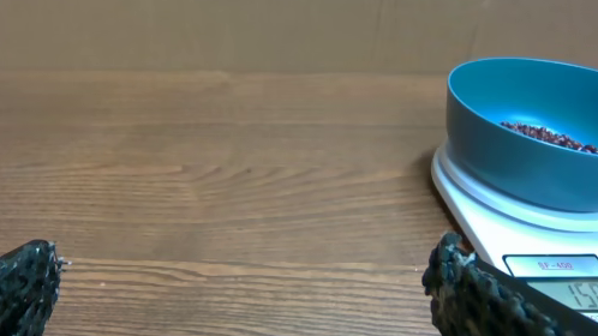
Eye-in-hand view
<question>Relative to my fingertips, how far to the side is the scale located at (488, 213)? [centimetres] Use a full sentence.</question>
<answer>Compared with the fingertips, the scale located at (488, 213) sits off to the side by 19.1 cm right.</answer>
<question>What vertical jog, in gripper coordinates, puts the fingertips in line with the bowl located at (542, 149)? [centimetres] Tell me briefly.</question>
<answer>It's 5.6 cm down.</answer>
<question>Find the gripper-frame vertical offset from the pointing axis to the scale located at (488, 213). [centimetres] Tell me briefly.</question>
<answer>Go 12.7 cm down.</answer>
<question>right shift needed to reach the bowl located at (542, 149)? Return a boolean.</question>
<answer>true</answer>
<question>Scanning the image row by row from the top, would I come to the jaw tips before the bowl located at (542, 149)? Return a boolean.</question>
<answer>False.</answer>
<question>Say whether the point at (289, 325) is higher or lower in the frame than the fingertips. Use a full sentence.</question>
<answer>In the frame, the point at (289, 325) appears lower than the fingertips.</answer>
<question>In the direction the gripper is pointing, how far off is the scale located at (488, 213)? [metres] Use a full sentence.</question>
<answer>Along the gripper's pointing direction, the scale located at (488, 213) lies ahead of the fingertips by 0.176 m.</answer>
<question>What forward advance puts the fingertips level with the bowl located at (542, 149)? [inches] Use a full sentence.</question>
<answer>To be level with the bowl located at (542, 149), the gripper must still advance 6.0 in.</answer>
